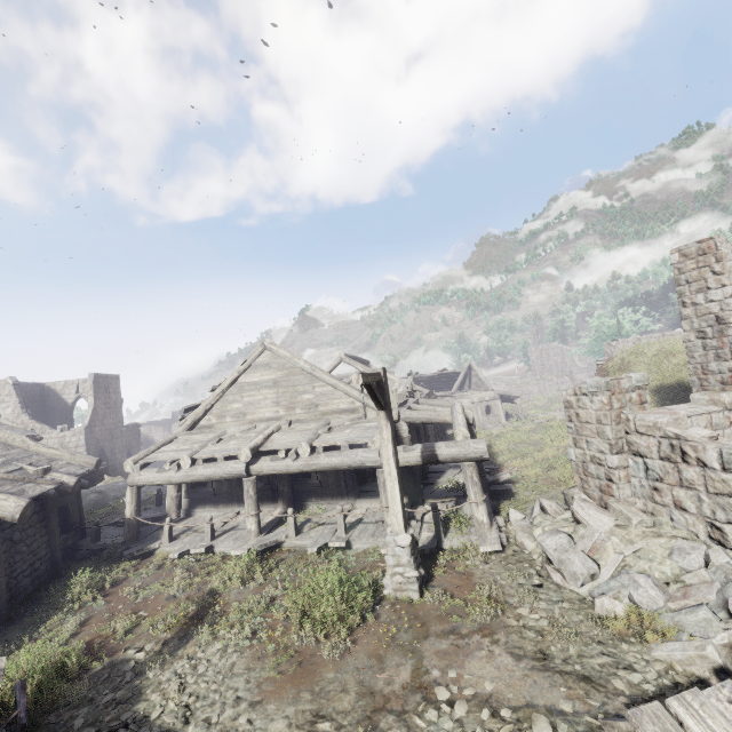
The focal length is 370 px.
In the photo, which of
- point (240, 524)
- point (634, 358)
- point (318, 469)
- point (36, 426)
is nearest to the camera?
point (318, 469)

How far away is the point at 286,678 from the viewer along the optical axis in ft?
19.3

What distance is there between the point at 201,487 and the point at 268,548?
15.8ft

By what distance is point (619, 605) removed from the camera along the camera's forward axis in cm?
627

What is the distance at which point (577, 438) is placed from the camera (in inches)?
363

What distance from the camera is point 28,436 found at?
14.4 m

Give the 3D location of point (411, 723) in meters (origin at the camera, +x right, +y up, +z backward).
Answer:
(0.60, -4.72, -4.84)

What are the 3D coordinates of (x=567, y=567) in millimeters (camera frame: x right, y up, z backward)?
(4005, -4005, -7262)

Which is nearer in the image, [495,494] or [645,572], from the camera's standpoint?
[645,572]

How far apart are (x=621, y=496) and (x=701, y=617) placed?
3022mm

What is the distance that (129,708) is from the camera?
18.7 feet

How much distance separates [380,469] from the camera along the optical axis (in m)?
10.4

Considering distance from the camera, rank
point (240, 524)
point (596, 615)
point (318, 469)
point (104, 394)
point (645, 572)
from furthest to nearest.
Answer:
point (104, 394)
point (240, 524)
point (318, 469)
point (645, 572)
point (596, 615)

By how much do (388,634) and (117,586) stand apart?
787 cm

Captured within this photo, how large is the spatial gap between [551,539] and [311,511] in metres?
7.72

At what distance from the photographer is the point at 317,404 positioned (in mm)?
13359

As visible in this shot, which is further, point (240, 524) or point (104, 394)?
point (104, 394)

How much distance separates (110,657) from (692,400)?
599 inches

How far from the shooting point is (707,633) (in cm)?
536

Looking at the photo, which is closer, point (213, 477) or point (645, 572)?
point (645, 572)

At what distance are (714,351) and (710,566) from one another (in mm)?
6478

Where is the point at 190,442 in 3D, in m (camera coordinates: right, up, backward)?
(-6.51, -2.82, -13.58)

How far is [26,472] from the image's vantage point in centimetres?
1105
